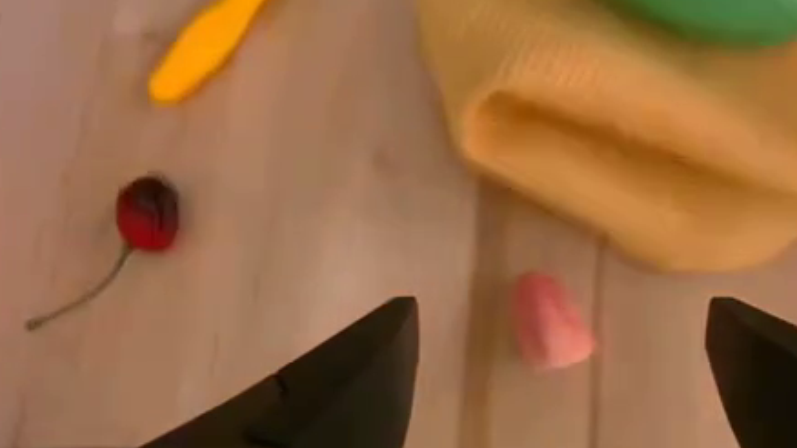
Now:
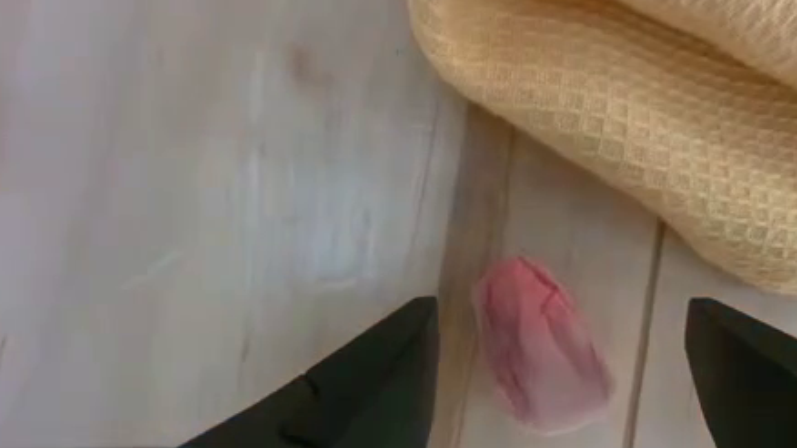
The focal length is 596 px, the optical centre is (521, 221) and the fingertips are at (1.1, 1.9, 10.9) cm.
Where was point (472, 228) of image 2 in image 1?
[491, 249]
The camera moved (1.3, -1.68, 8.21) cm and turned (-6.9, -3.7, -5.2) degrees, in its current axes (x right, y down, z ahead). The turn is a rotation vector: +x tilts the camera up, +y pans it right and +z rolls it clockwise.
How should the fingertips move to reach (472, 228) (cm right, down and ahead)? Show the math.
Match in image 1: (491, 249)
Lens distortion: small
Corrected for the turn = (491, 249) rotated by (6.9, 3.7, 5.2) degrees = (530, 176)
Shift in x = 530 - 472 = 58 px
Pixels from centre = 530 - 521 = 9 px
Depth = (focal length * move right - pixels from centre * move ahead) / shift = (596 * 1.3 - 9 * 8.21) / 58 = (774.8 - 73.89) / 58 = 700.91 / 58 = 12.1 cm
Right of the camera = (x - centre x) * depth / focal length = (472 - 521) * 12.1 / 596 = -1.0 cm
Down from the camera = (y - centre y) * depth / focal length = (228 - 221) * 12.1 / 596 = 0.1 cm
Offset = (right, down, depth) - fingertips = (-1.0, 0.1, 12.1) - (1.1, 1.9, 10.9) = (-2.1, -1.8, 1.2) cm
Between the fingers? no
